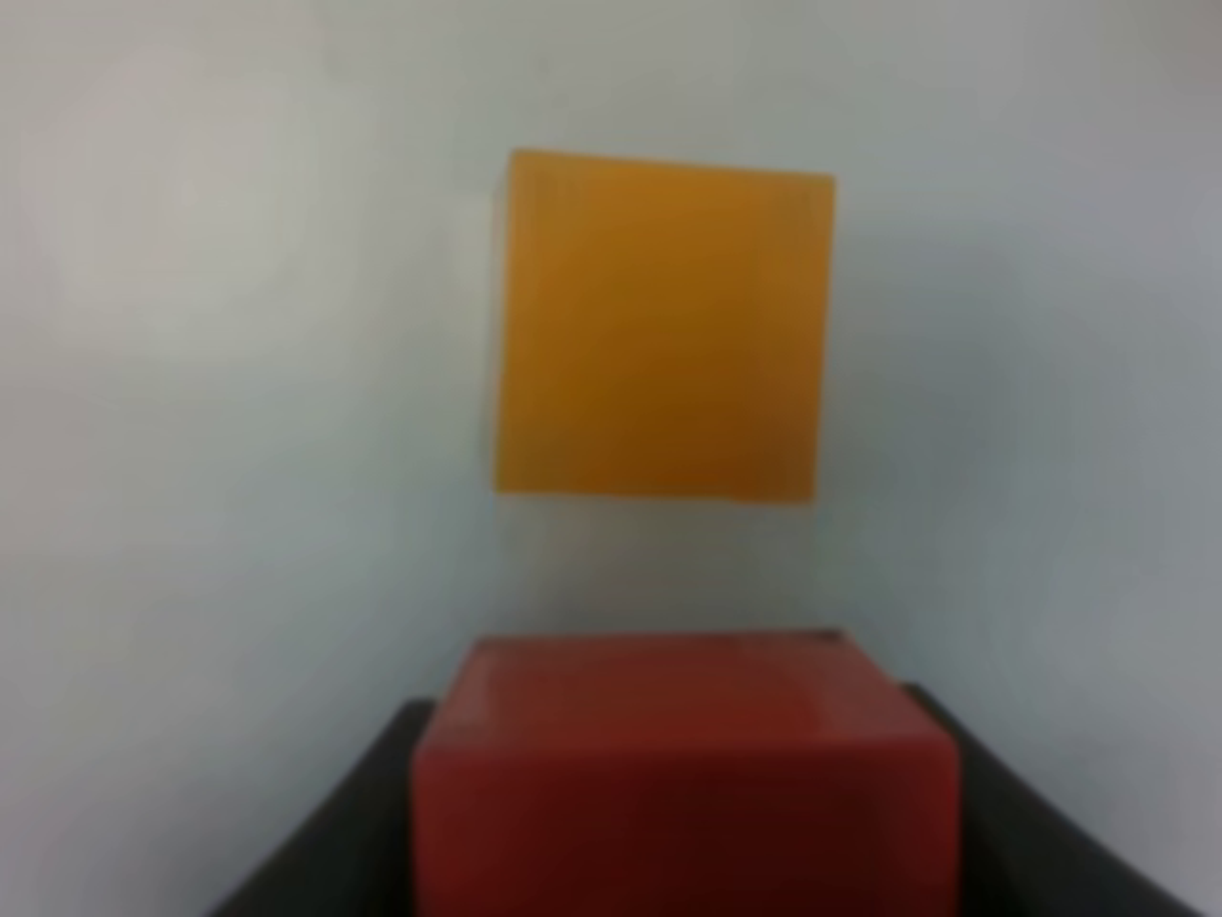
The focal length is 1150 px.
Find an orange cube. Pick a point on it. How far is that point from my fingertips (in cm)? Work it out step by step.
Where the fingertips would meet: pixel (651, 761), depth: about 12.0 cm
Orange cube: pixel (669, 285), depth: about 13.9 cm
Ahead = object depth - fingertip depth = 13.9 - 12.0 = 1.9 cm
Right of the fingertips: about 0.3 cm
Down from the fingertips: about -5.2 cm
Total distance = sqrt(ahead^2 + right^2 + down^2) = sqrt(1.9^2 + 0.3^2 + (-5.2)^2) = 5.5 cm
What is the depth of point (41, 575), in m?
0.16
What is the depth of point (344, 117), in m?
0.16
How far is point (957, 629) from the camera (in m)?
0.19
